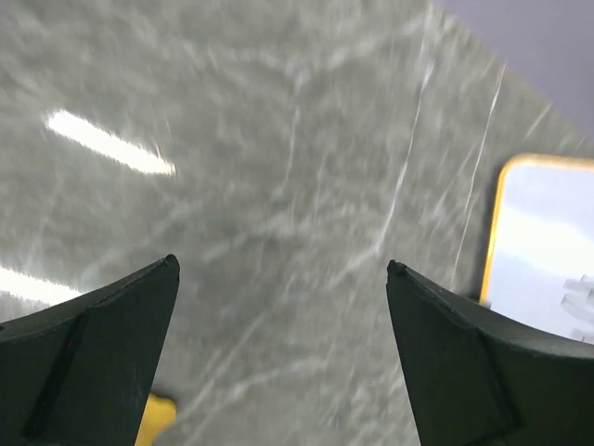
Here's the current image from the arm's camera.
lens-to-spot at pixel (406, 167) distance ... 384 millimeters
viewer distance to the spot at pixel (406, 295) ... 118 millimeters
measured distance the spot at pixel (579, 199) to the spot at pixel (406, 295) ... 386 millimeters
